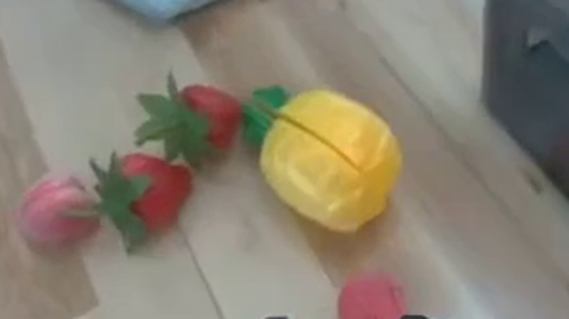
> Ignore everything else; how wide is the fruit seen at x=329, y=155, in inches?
I'd estimate 2.0 inches.
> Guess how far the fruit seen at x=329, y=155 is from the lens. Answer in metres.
It's about 0.224 metres away.
